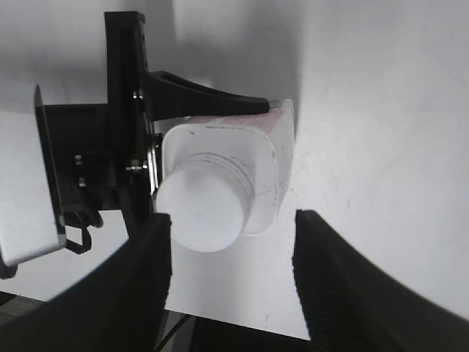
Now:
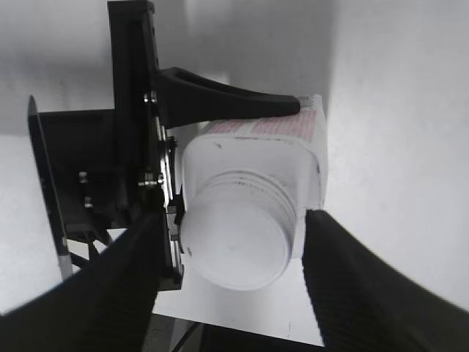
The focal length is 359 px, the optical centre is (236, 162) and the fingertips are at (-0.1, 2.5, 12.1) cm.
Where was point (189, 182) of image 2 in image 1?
[166, 163]
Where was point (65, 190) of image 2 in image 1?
[63, 172]
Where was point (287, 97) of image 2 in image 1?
[260, 99]
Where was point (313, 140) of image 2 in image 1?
[272, 131]
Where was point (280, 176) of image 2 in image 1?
[241, 158]
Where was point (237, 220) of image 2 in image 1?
[201, 189]
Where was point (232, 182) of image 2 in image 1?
[199, 160]
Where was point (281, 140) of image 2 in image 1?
[243, 129]
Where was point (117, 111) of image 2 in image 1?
[110, 105]
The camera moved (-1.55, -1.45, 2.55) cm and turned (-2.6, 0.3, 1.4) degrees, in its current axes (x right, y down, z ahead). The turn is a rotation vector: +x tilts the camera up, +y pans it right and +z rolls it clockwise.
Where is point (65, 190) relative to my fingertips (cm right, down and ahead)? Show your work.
Match in image 1: (63, 172)
Lens distortion: small
Corrected for the turn = (63, 172) rotated by (2.6, -0.3, -1.4) degrees = (61, 160)
Parallax in y = 160 - 190 = -30 px
Pixels from centre = 160 - 162 = -2 px
Depth = (focal length * move down - pixels from centre * move ahead) / parallax = (359 * (-1.45) - (-2) * 2.55) / (-30) = (-520.55 - (-5.1)) / (-30) = -515.45 / (-30) = 17.2 cm
Right of the camera = (x - centre x) * depth / focal length = (65 - 236) * 17.2 / 359 = -8.2 cm
Down from the camera = (y - centre y) * depth / focal length = (190 - 162) * 17.2 / 359 = 1.3 cm
From the fingertips = (right, down, depth) - fingertips = (-8.2, 1.3, 17.2) - (-0.1, 2.5, 12.1) = (-8.1, -1.2, 5.1) cm
Between the fingers? no
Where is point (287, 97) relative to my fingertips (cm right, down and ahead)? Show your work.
Match in image 1: (260, 99)
Lens distortion: small
Corrected for the turn = (260, 99) rotated by (2.6, -0.3, -1.4) degrees = (257, 82)
Parallax in x = 257 - 287 = -30 px
Pixels from centre = 257 - 236 = 21 px
Depth = (focal length * move right - pixels from centre * move ahead) / parallax = (359 * (-1.55) - 21 * 2.55) / (-30) = (-556.45 - 53.55) / (-30) = -610 / (-30) = 20.3 cm
Right of the camera = (x - centre x) * depth / focal length = (287 - 236) * 20.3 / 359 = 2.9 cm
Down from the camera = (y - centre y) * depth / focal length = (97 - 162) * 20.3 / 359 = -3.7 cm
From the fingertips = (right, down, depth) - fingertips = (2.9, -3.7, 20.3) - (-0.1, 2.5, 12.1) = (3.0, -6.2, 8.2) cm
Between the fingers? no
